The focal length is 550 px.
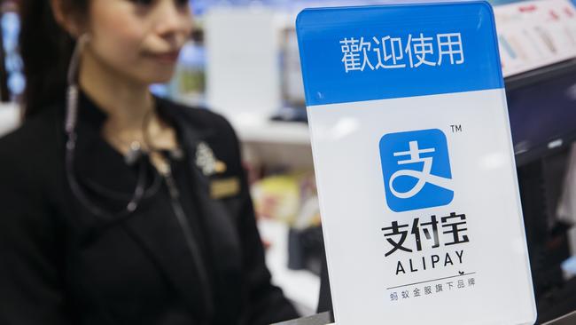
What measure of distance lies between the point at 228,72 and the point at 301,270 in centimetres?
113

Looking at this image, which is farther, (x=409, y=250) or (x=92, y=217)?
(x=92, y=217)

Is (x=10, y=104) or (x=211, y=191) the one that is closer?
(x=211, y=191)

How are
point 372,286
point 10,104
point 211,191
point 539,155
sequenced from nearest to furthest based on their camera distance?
1. point 372,286
2. point 539,155
3. point 211,191
4. point 10,104

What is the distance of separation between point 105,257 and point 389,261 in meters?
0.78

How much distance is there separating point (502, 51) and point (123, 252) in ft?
2.63

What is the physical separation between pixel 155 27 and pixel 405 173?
76cm

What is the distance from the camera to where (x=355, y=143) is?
42cm

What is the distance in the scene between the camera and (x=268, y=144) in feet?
8.29

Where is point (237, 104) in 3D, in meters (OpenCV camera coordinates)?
(-0.24, -0.27, 2.55)

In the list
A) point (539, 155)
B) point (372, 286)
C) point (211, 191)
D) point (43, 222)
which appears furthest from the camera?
point (211, 191)

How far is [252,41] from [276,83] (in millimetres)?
222

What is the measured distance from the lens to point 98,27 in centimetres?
106

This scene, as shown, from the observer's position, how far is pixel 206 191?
4.01 ft

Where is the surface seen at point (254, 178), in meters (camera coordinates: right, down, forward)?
(-0.16, 0.08, 2.58)

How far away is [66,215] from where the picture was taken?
1048mm

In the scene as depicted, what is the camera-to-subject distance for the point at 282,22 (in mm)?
2539

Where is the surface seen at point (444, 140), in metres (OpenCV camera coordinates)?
(0.13, -0.02, 0.44)

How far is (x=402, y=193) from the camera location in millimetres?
435

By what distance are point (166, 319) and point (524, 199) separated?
2.44ft

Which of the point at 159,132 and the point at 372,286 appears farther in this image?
the point at 159,132

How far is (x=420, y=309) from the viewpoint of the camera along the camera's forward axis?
1.40 feet

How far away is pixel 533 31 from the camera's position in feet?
2.00
